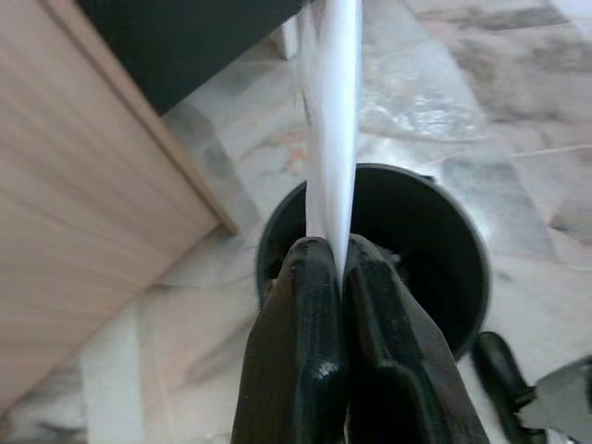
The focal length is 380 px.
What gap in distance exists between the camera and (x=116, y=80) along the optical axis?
0.334 metres

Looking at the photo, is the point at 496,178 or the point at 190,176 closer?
the point at 190,176

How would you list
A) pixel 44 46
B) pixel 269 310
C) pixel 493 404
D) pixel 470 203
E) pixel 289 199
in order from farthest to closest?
1. pixel 470 203
2. pixel 493 404
3. pixel 289 199
4. pixel 44 46
5. pixel 269 310

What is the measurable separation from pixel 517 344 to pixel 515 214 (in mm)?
248

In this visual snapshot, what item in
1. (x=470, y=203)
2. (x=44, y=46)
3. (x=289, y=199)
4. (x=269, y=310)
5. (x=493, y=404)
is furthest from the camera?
(x=470, y=203)

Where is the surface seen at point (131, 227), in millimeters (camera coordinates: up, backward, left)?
(-9, -502, 220)

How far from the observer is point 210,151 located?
833 mm

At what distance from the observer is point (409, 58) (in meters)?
0.869

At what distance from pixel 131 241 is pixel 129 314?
25.3 centimetres

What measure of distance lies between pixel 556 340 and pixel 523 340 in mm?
57

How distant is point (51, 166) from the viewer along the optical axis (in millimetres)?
348

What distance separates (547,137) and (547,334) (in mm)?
415

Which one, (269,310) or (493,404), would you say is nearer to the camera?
(269,310)

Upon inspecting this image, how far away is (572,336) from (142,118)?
0.760m

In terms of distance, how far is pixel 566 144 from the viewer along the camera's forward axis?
79.6cm

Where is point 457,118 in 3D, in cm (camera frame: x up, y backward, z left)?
(22.0, -81.7, -34.9)

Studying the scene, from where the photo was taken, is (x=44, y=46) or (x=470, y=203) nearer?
(x=44, y=46)

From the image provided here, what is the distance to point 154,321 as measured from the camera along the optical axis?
0.706 meters

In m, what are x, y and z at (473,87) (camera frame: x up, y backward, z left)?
(0.297, -0.841, -0.395)

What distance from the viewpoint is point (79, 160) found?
1.200ft

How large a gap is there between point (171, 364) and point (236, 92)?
595mm

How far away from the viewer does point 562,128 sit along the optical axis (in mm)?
808

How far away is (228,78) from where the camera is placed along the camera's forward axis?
0.887 metres
